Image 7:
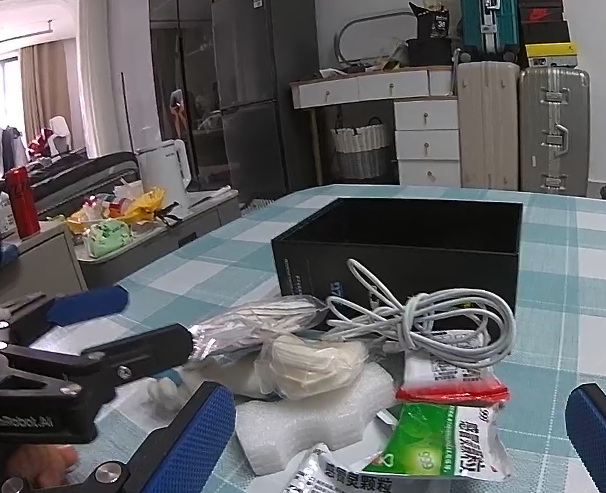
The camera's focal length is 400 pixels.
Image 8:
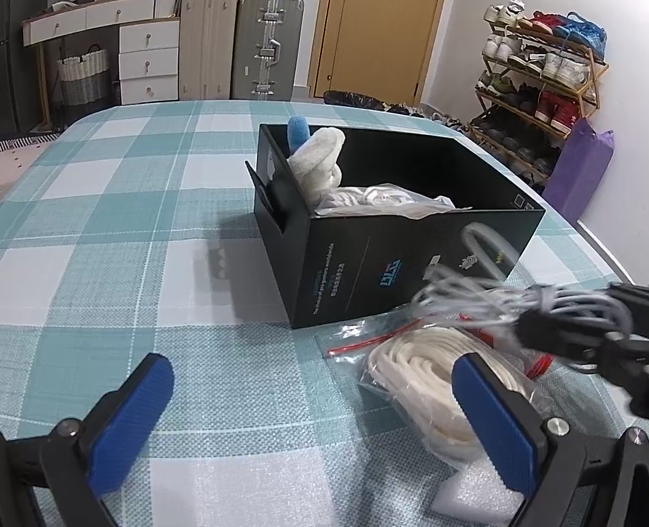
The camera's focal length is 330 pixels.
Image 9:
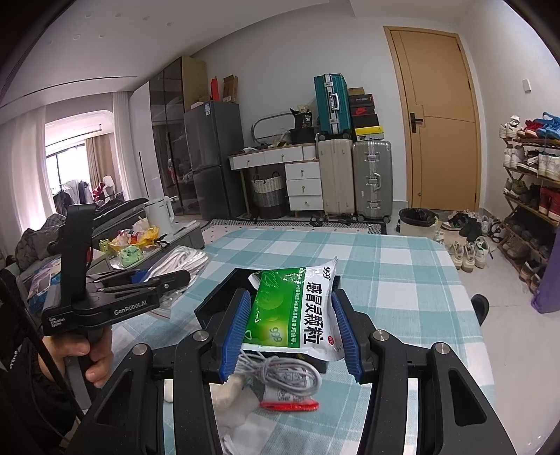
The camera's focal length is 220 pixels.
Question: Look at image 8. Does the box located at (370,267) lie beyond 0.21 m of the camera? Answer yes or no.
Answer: no

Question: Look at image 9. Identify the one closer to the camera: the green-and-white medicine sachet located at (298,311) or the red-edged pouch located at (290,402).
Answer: the green-and-white medicine sachet

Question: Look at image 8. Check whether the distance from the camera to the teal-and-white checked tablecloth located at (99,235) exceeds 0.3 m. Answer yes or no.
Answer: no

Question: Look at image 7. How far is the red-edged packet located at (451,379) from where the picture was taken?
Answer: 0.20 m

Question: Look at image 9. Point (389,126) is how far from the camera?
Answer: 1.82 m

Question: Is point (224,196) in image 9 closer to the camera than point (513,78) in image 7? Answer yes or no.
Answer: no

